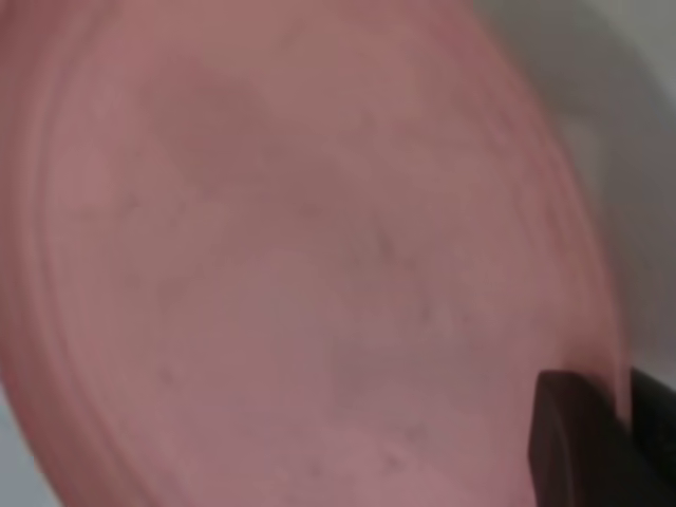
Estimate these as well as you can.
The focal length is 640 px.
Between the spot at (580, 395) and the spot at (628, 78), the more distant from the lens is the spot at (628, 78).
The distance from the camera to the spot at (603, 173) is 5.6 in.
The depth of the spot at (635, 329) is 5.5 in.
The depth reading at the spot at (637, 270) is 5.5 in.
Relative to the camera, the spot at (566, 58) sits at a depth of 5.8 in.
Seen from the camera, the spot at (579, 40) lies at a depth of 5.7 in.
